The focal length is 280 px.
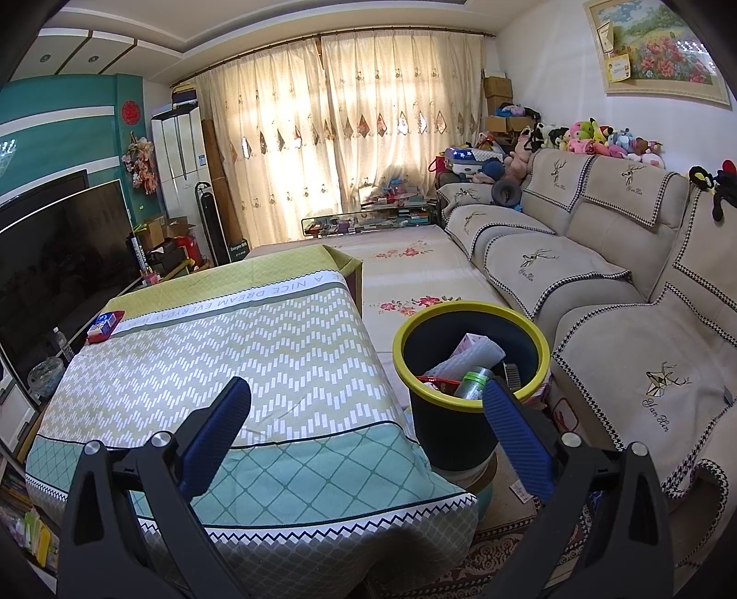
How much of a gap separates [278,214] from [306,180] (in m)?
0.460

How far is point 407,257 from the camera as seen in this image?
1892 millimetres

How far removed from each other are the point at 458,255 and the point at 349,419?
1.747m

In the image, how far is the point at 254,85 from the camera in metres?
2.073

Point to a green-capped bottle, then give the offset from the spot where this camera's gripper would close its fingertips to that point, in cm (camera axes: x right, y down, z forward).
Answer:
(473, 382), offset (16.0, 8.4, 26.2)

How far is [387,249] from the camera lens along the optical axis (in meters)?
2.056

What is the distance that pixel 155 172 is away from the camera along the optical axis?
1856 mm

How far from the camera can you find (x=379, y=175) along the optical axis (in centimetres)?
271.1

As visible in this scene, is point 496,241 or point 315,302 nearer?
point 315,302

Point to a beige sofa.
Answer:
[622,295]

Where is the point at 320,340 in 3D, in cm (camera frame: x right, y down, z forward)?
(-5.8, 4.9, 35.7)

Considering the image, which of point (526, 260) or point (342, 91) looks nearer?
point (526, 260)

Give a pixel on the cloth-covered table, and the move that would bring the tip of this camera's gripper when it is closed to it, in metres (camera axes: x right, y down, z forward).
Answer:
[229,351], offset (-0.186, 0.030, 0.219)

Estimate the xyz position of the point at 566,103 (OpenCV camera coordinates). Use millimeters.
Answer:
(1479, -1463, 1289)

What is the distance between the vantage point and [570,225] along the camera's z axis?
1306mm

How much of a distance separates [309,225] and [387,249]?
983 mm

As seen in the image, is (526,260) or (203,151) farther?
(203,151)

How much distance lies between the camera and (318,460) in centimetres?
21.1

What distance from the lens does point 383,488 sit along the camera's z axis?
7.26 inches

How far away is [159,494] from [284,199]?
3006 mm
